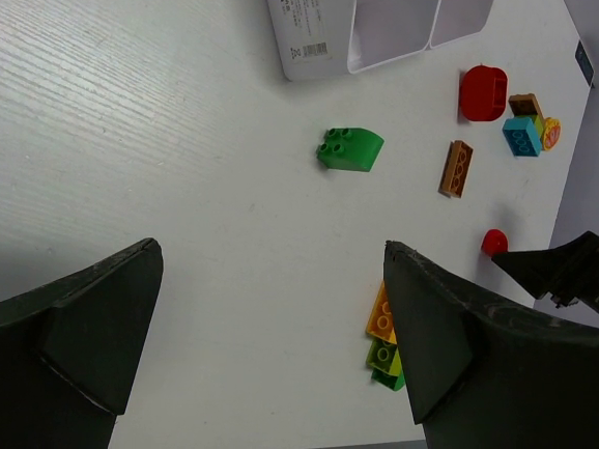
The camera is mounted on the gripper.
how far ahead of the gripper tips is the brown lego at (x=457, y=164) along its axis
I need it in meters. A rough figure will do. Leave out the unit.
0.26

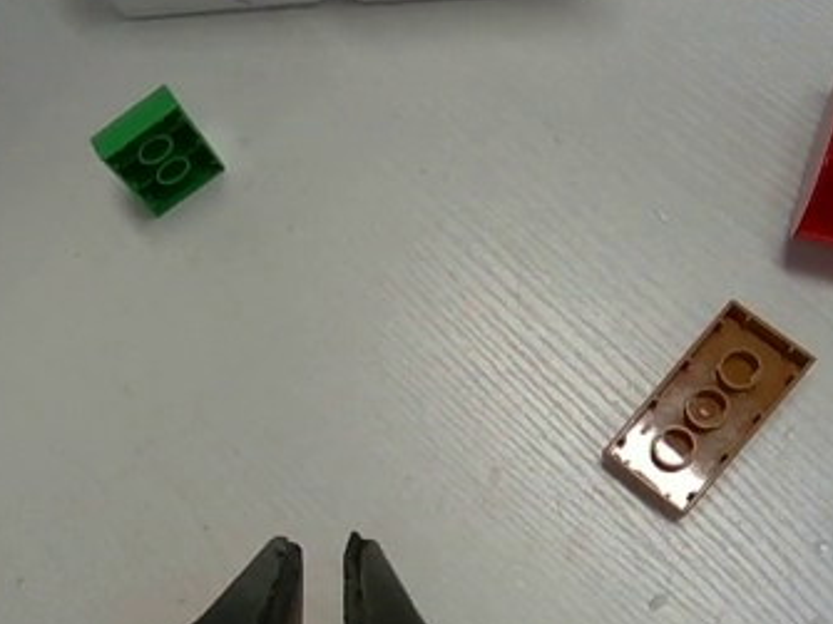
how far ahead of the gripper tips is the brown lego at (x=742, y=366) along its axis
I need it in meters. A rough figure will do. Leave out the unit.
0.13

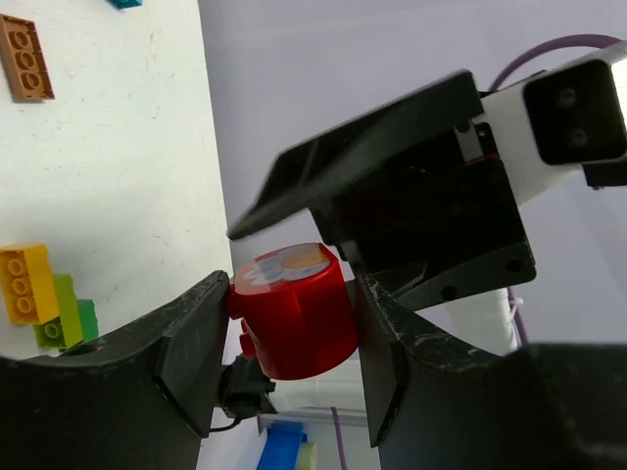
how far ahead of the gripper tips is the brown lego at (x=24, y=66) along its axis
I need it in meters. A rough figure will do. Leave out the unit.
0.23

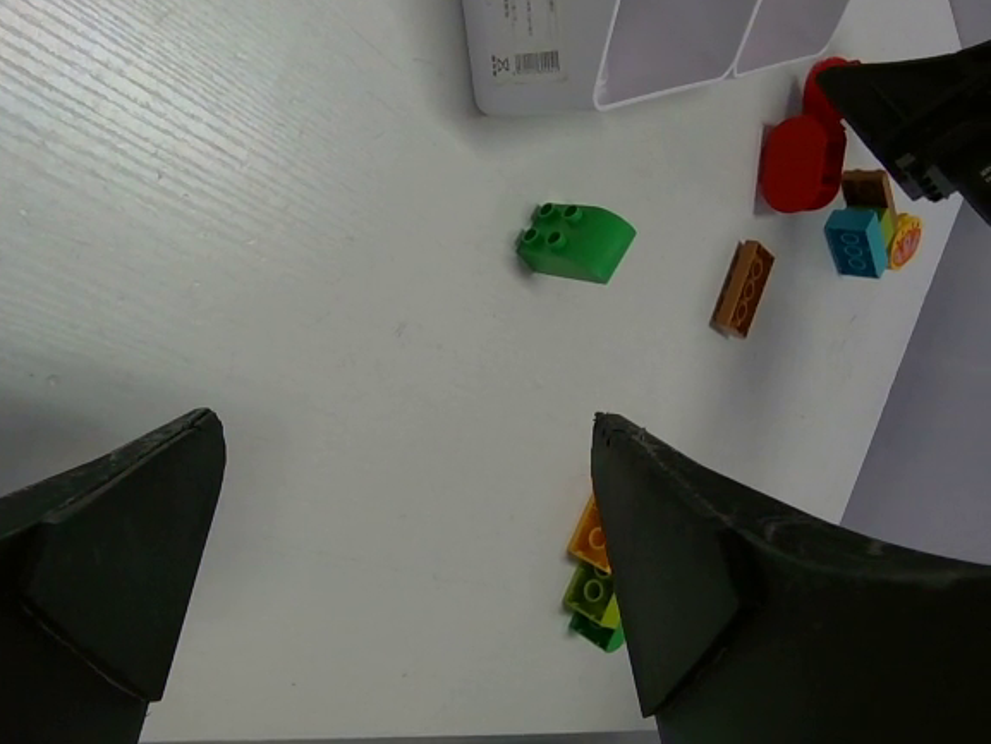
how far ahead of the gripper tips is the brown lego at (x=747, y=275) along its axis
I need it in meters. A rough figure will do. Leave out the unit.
0.26

